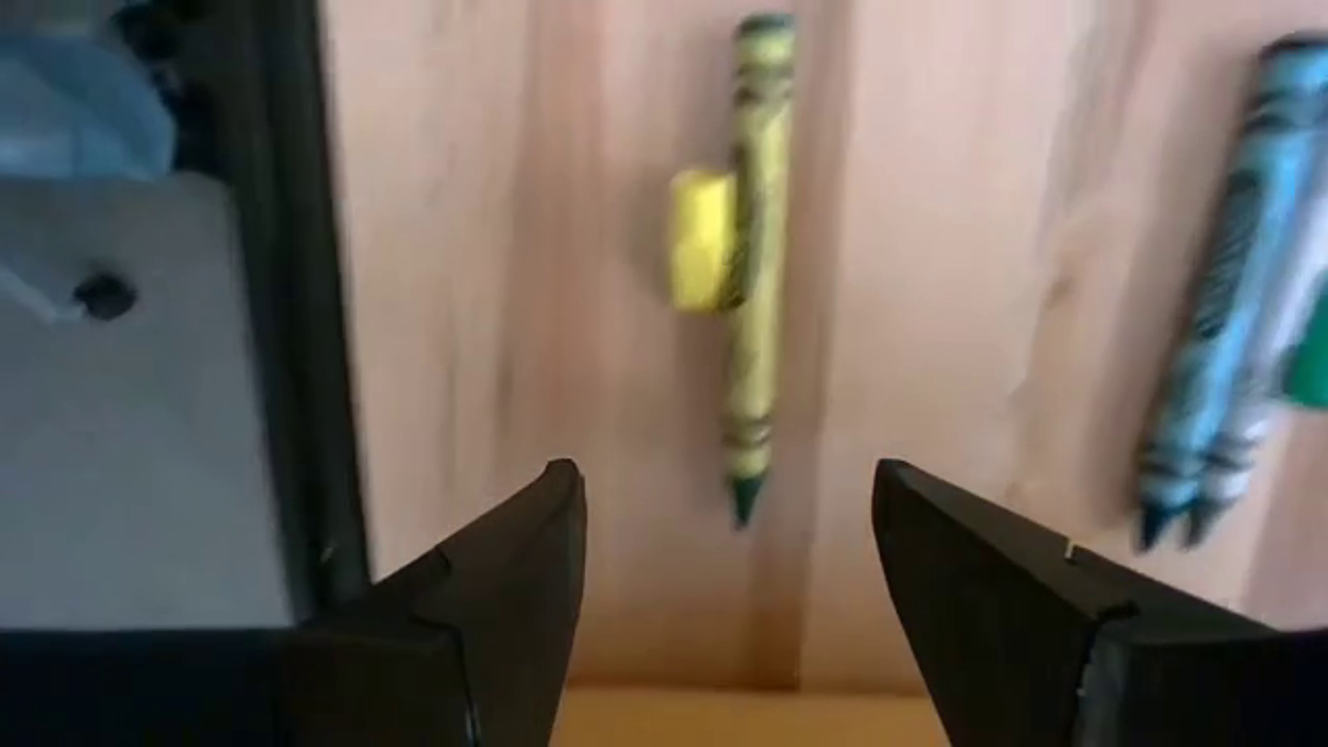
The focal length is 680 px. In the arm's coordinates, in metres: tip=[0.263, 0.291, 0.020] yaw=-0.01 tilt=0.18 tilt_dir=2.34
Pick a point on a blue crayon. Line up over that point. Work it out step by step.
Blue crayon: at (1275, 158)
Where the gripper would land: (745, 446)
Gap right in the image ≈ 0.084 m
Gap up in the image ≈ 0.053 m
Image right, in the arm's axes = (cos(yaw), sin(yaw)) = (cos(-0.01), sin(-0.01)) = (1.000, -0.010)
Image up, in the arm's axes = (-sin(yaw), cos(yaw)) = (0.010, 1.000)
Move = gap right · image right + gap up · image up = 0.084 · (1.000, -0.010) + 0.053 · (0.010, 1.000) = (0.085, 0.052) m
Target = tip + move = (0.263, 0.291) + (0.085, 0.052) = (0.348, 0.343) m
Length of the move = √(0.085² + 0.052²) = 0.100 m
Lined up already (within 0.02 m)? 0.100 ≥ 0.02, so no
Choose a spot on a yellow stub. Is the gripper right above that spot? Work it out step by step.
Yellow stub: at (702, 187)
Where the gripper would land: (745, 446)
Gap right in the image ≈ -0.008 m
Gap up in the image ≈ 0.048 m
Image right, in the arm's axes = (cos(yaw), sin(yaw)) = (cos(-0.01), sin(-0.01)) = (1.000, -0.010)
Image up, in the arm's axes = (-sin(yaw), cos(yaw)) = (0.010, 1.000)
Move = gap right · image right + gap up · image up = -0.008 · (1.000, -0.010) + 0.048 · (0.010, 1.000) = (-0.008, 0.048) m
Target = tip + move = (0.263, 0.291) + (-0.008, 0.048) = (0.255, 0.339) m
Length of the move = √((-0.008)² + 0.048²) = 0.049 m
Lined up (within 0.02 m)? 0.049 ≥ 0.02, so no
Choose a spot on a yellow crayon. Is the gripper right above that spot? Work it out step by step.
Yellow crayon: at (754, 281)
Where the gripper would land: (745, 446)
Gap right in the image ≈ 0.001 m
Gap up in the image ≈ 0.032 m
Image right, in the arm's axes = (cos(yaw), sin(yaw)) = (cos(-0.01), sin(-0.01)) = (1.000, -0.010)
Image up, in the arm's axes = (-sin(yaw), cos(yaw)) = (0.010, 1.000)
Move = gap right · image right + gap up · image up = 0.001 · (1.000, -0.010) + 0.032 · (0.010, 1.000) = (0.001, 0.032) m
Target = tip + move = (0.263, 0.291) + (0.001, 0.032) = (0.264, 0.323) m
Length of the move = √(0.001² + 0.032²) = 0.032 m
Lined up (within 0.02 m)? 0.032 ≥ 0.02, so no
